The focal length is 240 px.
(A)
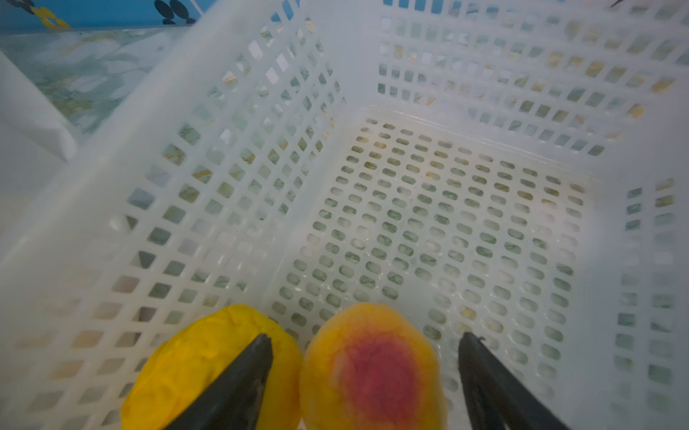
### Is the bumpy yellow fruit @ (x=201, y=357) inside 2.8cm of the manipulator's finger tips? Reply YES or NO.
NO

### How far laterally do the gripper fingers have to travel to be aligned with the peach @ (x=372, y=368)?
right by 0.4cm

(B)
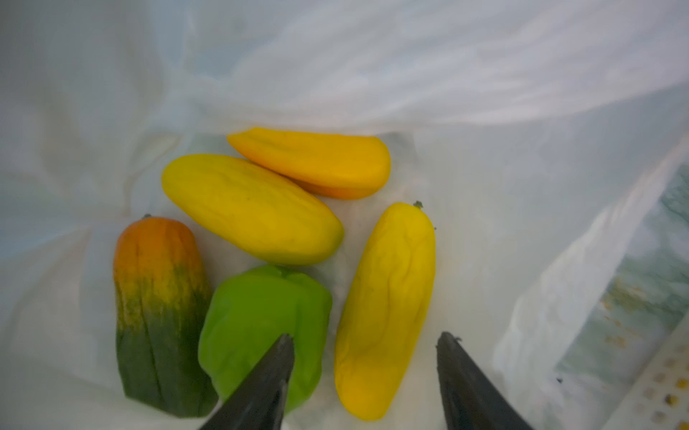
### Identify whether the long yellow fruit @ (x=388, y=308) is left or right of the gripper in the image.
right

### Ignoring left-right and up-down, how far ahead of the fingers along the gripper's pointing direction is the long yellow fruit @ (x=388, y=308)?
roughly 3.4cm

